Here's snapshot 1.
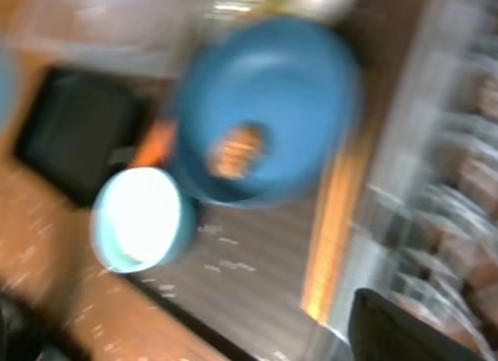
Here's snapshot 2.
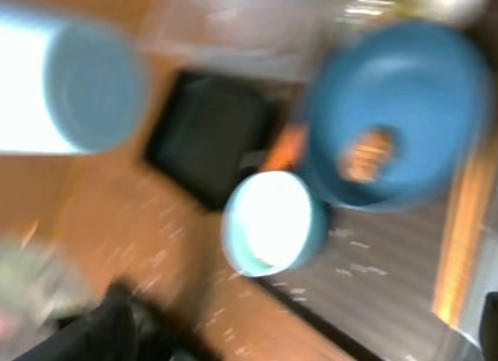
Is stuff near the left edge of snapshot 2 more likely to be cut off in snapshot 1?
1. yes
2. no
1
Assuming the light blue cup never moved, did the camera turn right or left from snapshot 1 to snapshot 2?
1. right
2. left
2
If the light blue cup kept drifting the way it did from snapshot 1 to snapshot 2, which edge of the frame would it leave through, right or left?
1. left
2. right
2
